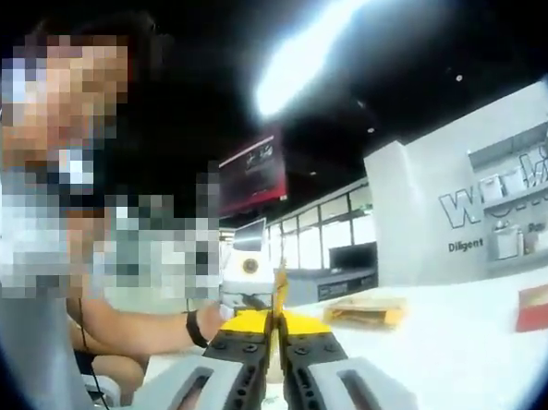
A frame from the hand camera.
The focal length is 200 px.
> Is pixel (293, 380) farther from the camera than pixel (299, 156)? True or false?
False.
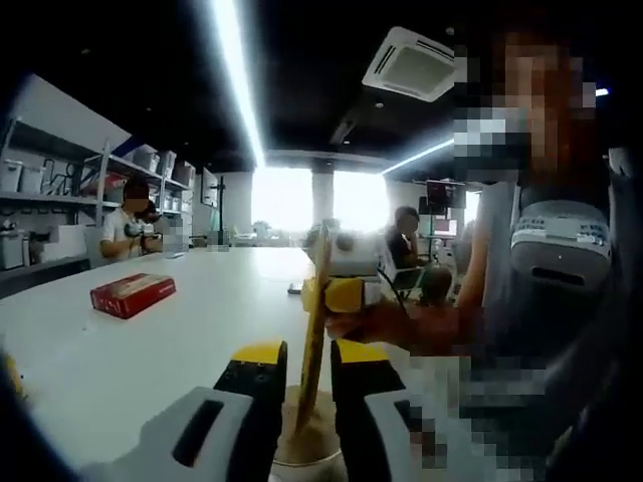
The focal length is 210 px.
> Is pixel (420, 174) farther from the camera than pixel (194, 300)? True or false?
True.
